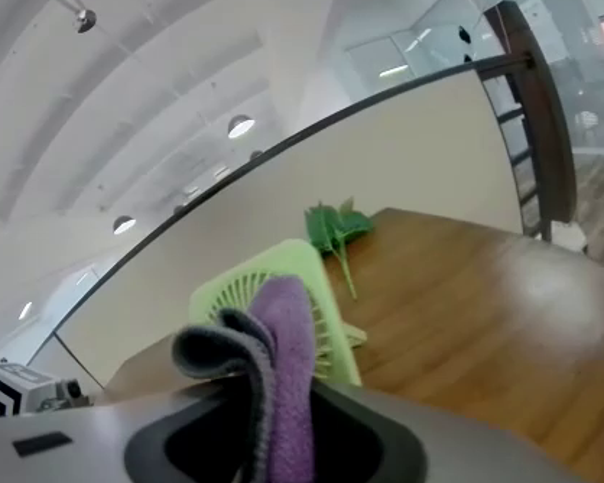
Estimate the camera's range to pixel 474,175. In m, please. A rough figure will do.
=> 0.57 meters
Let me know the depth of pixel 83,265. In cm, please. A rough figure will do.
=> 337 centimeters
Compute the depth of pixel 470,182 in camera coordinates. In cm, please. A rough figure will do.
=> 57 centimeters
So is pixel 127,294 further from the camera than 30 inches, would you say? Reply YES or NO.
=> NO
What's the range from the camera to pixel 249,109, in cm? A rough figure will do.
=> 435 centimeters
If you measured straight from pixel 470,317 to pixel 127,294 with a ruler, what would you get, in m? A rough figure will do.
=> 0.77 meters
